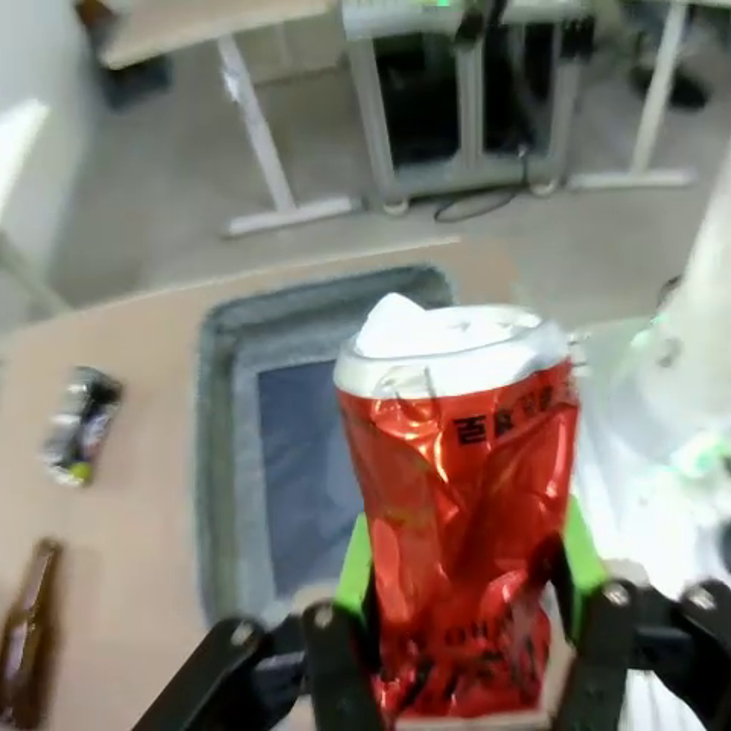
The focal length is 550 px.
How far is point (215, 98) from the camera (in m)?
2.24
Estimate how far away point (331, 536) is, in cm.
44.0
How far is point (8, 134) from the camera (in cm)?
83.5
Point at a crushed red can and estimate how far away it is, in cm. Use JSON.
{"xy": [460, 434], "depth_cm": 10.0}
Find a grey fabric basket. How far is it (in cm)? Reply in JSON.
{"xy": [274, 488], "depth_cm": 46.3}
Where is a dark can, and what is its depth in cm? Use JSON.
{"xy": [92, 396], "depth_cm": 47.8}
